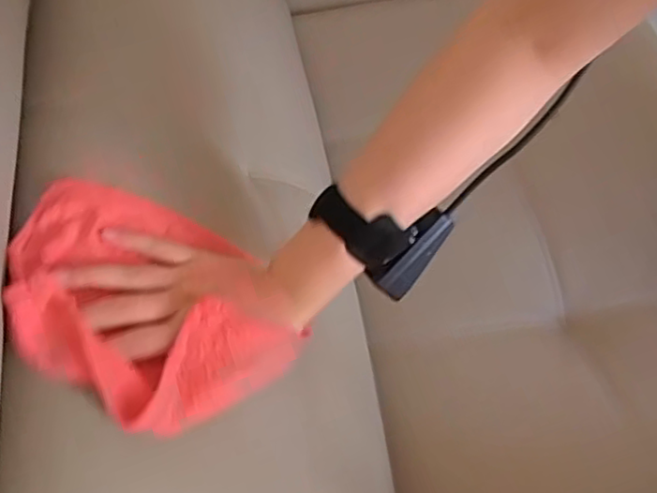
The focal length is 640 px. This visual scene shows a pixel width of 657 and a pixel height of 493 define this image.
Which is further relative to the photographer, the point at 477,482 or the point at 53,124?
the point at 53,124

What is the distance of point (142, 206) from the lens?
44.2 cm

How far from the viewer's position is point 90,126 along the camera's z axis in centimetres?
85.9

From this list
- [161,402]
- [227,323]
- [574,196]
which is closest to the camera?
[161,402]

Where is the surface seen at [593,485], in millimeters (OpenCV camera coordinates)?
(229, 206, 559)

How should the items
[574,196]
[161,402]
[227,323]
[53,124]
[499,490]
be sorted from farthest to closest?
[53,124] → [574,196] → [499,490] → [227,323] → [161,402]

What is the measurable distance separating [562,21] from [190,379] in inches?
11.19

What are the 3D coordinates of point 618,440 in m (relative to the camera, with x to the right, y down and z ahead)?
(0.260, 0.174, 0.582)

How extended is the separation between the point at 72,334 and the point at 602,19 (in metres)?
0.334

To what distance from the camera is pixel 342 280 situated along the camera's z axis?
42.2cm

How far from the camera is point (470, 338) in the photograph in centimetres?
64.5

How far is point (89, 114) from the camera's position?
853mm

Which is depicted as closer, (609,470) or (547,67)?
(547,67)

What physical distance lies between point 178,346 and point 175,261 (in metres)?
0.071

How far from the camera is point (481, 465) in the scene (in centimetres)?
57.6

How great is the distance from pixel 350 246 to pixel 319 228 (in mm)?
25

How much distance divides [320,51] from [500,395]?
21.92 inches

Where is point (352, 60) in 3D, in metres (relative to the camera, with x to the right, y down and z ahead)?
(0.035, -0.270, 0.933)

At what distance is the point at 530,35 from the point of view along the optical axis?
35.1 centimetres

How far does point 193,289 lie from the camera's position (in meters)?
0.410

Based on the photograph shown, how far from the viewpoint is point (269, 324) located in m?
0.405

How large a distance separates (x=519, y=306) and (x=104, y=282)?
435 millimetres

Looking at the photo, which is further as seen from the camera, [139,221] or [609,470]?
[609,470]
